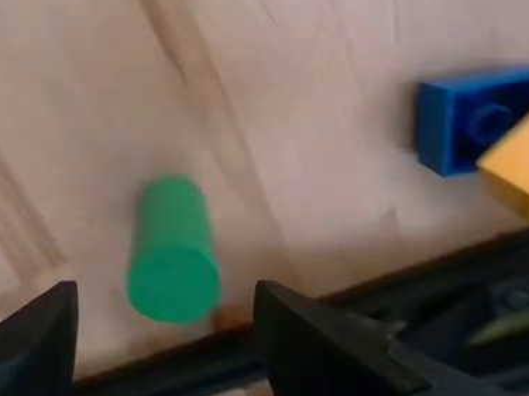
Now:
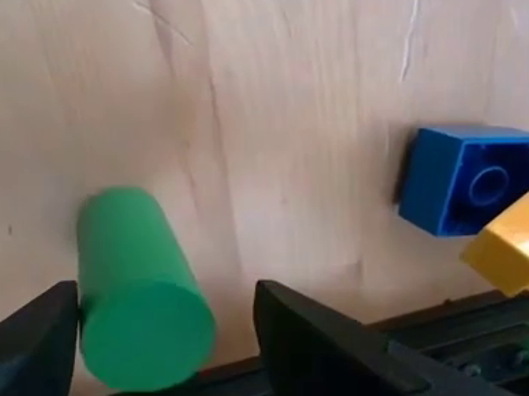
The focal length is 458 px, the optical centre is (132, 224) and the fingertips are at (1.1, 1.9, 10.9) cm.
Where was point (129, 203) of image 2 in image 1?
[164, 190]
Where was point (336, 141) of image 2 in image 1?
[343, 107]
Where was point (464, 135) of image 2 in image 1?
[453, 85]
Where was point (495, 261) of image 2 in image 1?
[503, 192]
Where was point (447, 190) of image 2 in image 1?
[445, 136]
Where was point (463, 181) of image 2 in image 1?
[461, 125]
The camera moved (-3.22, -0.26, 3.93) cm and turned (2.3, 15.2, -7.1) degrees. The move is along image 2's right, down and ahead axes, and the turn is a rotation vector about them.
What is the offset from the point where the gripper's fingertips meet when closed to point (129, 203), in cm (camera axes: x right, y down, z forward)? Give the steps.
In image 1: (164, 190)
Lens distortion: small
Without the rotation = (164, 190) rotated by (-2.3, -15.2, 7.1) degrees = (45, 205)
Disparity in x = 45 - 129 = -84 px
Pixels from centre = 45 - 132 = -87 px
Depth = (focal length × move right - pixels from centre × move ahead) / disparity = (458 × (-3.22) - (-87) × 3.93) / (-84) = (-1474.76 - (-341.91)) / (-84) = -1132.85 / (-84) = 13.5 cm
Right of the camera = (x - centre x) × depth / focal length = (129 - 132) × 13.5 / 458 = -0.1 cm
Down from the camera = (y - centre y) × depth / focal length = (203 - 224) × 13.5 / 458 = -0.6 cm
From the fingertips = (right, down, depth) - fingertips = (-0.1, -0.6, 13.5) - (1.1, 1.9, 10.9) = (-1.2, -2.5, 2.6) cm
Would the fingertips close on that exact spot? no
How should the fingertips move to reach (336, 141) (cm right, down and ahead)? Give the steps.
In image 1: (343, 107)
Lens distortion: small
Without the rotation = (343, 107) rotated by (-2.3, -15.2, 7.1) degrees = (218, 153)
Disparity in x = 218 - 336 = -118 px
Pixels from centre = 218 - 132 = 86 px
Depth = (focal length × move right - pixels from centre × move ahead) / disparity = (458 × (-3.22) - 86 × 3.93) / (-118) = (-1474.76 - 337.98) / (-118) = -1812.74 / (-118) = 15.4 cm
Right of the camera = (x - centre x) × depth / focal length = (336 - 132) × 15.4 / 458 = 6.9 cm
Down from the camera = (y - centre y) × depth / focal length = (141 - 224) × 15.4 / 458 = -2.8 cm
From the fingertips = (right, down, depth) - fingertips = (6.9, -2.8, 15.4) - (1.1, 1.9, 10.9) = (5.8, -4.7, 4.5) cm
Would the fingertips close on that exact spot? no
